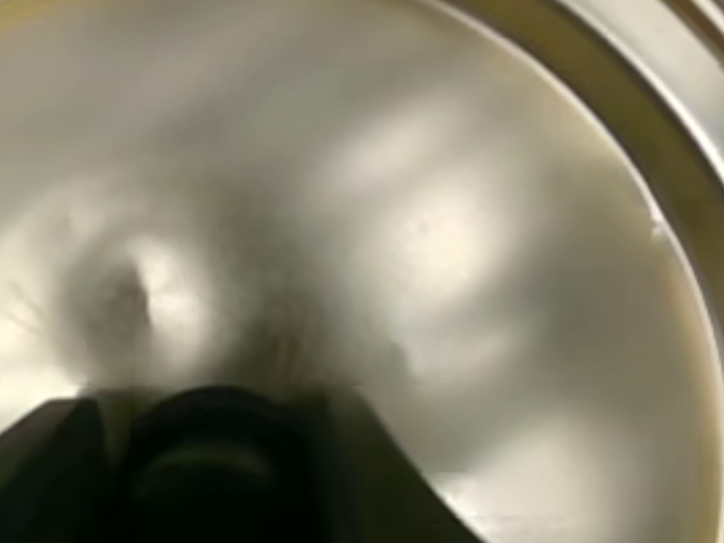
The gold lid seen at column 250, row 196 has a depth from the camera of 14.0cm.
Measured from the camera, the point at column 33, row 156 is 13.8cm away.
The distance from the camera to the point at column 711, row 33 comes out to 13.4cm.
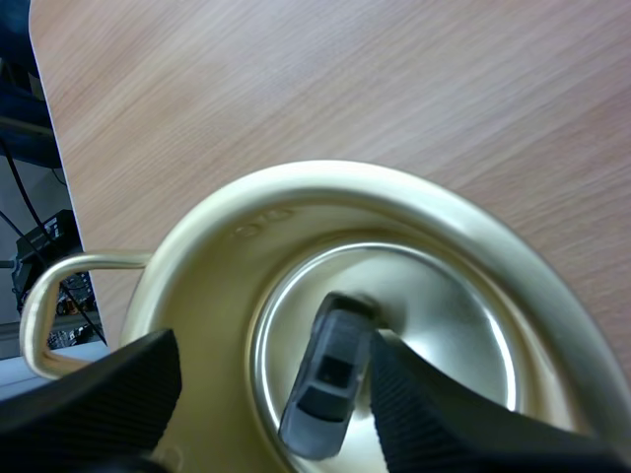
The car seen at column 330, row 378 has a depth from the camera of 14.5cm.
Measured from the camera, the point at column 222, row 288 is 16.3cm away.
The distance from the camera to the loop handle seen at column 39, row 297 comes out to 12.8cm.
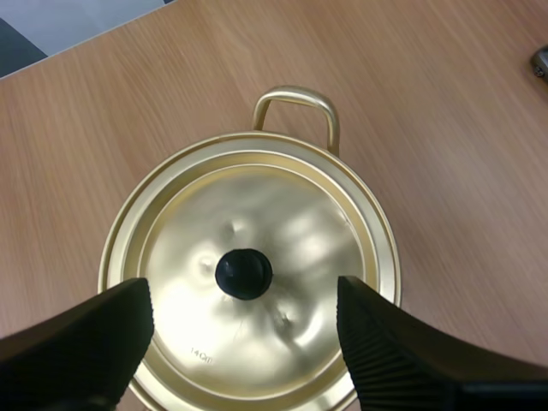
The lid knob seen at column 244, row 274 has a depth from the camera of 16.4cm.
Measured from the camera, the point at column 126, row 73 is 32.0cm away.
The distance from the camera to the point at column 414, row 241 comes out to 25.6cm.
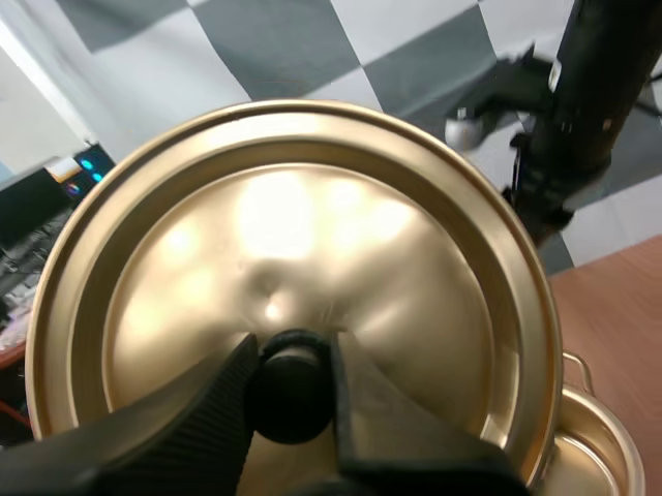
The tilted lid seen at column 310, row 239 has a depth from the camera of 14.4cm.
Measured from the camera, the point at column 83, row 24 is 51.9cm away.
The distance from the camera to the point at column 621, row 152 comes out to 53.5cm.
